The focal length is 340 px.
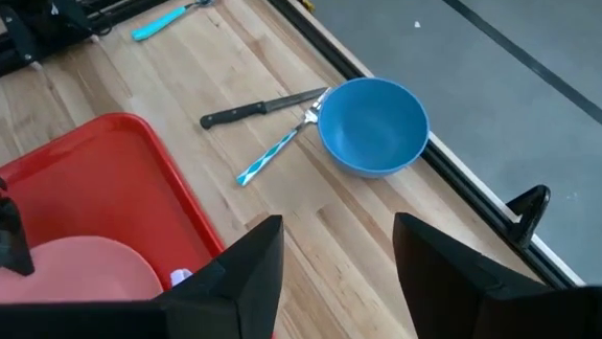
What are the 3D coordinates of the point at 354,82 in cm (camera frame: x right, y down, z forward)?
(7.8, -12.5, 48.7)

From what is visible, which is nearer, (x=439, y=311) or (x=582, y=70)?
(x=439, y=311)

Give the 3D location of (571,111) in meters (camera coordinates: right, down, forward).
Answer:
(1.259, -0.271, 1.546)

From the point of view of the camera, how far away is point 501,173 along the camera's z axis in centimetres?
142.1

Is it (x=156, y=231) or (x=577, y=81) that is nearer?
(x=156, y=231)

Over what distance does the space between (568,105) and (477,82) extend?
424 millimetres

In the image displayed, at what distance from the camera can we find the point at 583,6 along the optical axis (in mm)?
1830

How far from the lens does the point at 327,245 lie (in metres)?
0.460

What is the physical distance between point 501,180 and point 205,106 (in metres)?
1.320

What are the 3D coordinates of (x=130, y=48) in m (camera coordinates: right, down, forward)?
(-0.307, -0.217, 0.612)

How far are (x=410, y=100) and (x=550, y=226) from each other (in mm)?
1234

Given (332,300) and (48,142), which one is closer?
(332,300)

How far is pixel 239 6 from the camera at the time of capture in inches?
25.75

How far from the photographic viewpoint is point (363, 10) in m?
1.843

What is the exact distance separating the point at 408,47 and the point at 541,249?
150.3 centimetres

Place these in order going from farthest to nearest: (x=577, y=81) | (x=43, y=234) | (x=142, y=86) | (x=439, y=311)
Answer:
(x=577, y=81) > (x=142, y=86) > (x=43, y=234) > (x=439, y=311)

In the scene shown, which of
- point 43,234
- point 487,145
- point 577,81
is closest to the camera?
point 43,234

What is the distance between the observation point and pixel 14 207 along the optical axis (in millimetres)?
390

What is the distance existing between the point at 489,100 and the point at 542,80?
1.043 feet

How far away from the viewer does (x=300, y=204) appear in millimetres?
484

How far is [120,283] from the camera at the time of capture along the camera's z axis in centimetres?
43.6

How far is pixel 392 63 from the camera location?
1.683 metres

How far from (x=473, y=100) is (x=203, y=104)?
1426mm
